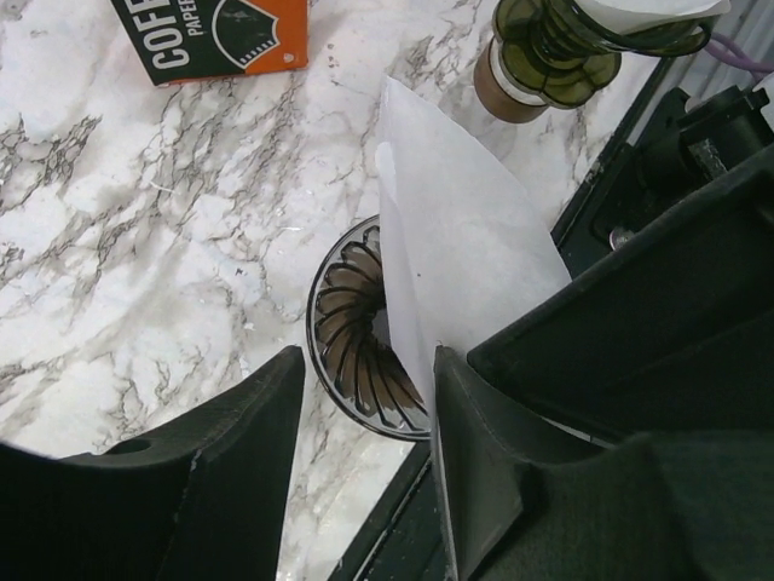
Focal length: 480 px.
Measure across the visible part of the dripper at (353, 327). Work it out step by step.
Physical size ≈ 8.8 cm
Endpoints: (333, 245), (381, 435)
Apparent size = sqrt((381 - 333)^2 + (435 - 245)^2) = 196 px
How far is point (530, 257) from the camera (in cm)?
15.7
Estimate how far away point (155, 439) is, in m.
0.08
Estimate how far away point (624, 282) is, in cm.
9.8
